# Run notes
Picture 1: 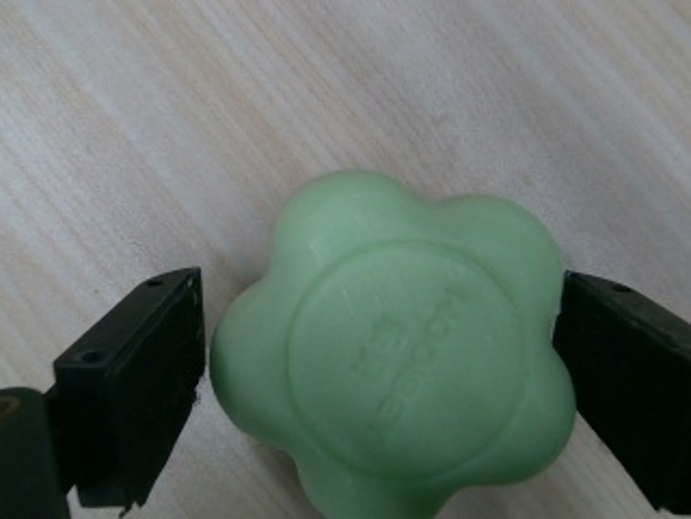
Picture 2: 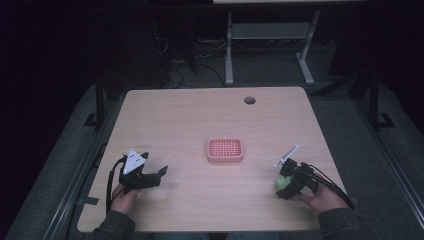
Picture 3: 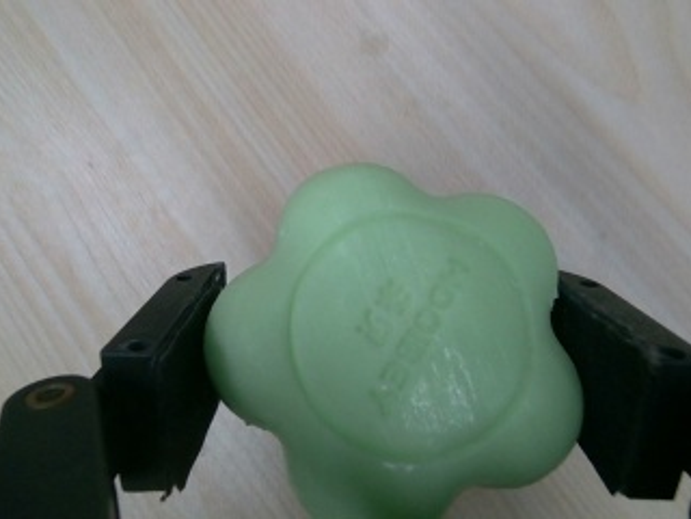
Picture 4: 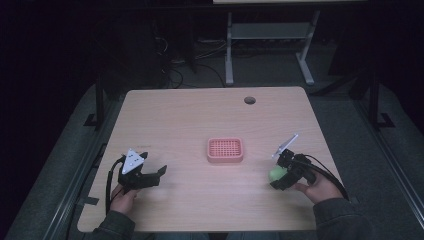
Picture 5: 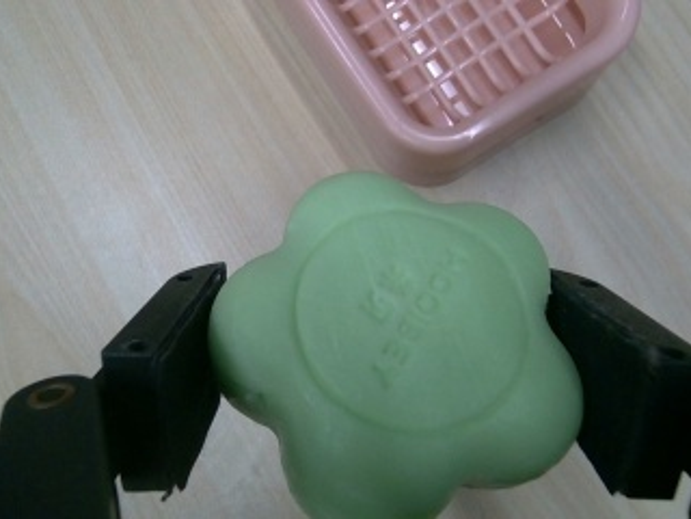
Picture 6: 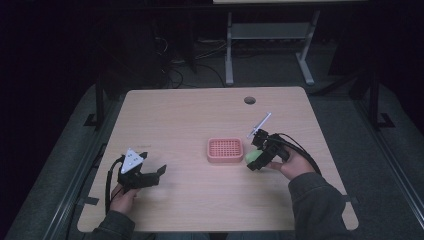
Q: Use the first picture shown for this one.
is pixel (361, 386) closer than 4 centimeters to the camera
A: no
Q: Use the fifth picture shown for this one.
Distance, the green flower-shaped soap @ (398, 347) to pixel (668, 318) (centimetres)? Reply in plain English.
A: As the crow flies, the green flower-shaped soap @ (398, 347) to pixel (668, 318) is 13.7 centimeters.
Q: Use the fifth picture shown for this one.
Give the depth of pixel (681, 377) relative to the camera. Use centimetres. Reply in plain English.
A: Along the camera's viewing axis, pixel (681, 377) is 6.5 centimeters out.
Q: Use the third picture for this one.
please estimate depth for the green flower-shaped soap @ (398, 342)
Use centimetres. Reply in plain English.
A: By my estimate, the green flower-shaped soap @ (398, 342) is 6.9 centimeters from the camera.
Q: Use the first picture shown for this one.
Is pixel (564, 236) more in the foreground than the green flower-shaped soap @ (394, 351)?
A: no
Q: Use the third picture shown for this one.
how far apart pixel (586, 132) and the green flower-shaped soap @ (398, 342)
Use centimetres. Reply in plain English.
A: The segment joining pixel (586, 132) and the green flower-shaped soap @ (398, 342) has a length of 10.7 centimeters.
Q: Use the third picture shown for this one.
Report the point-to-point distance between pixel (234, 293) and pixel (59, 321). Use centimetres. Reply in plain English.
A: From pixel (234, 293) to pixel (59, 321) it is 9.8 centimeters.
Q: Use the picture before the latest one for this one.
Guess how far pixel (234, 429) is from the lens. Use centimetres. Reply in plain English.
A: The camera is separated from pixel (234, 429) by 16.7 centimeters.
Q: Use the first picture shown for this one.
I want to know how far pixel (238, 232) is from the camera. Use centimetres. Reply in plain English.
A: The distance from the camera to pixel (238, 232) is 11.0 centimeters.
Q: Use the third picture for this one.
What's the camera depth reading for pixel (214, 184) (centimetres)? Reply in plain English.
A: The distance from the camera to pixel (214, 184) is 14.3 centimeters.
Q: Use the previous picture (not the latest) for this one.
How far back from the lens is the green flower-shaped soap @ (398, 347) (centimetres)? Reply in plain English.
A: Along the camera's viewing axis, the green flower-shaped soap @ (398, 347) is 6.9 centimeters out.
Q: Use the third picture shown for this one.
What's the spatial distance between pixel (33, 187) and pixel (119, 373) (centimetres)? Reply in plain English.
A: A string stretched from pixel (33, 187) to pixel (119, 373) would measure 11.2 centimeters.
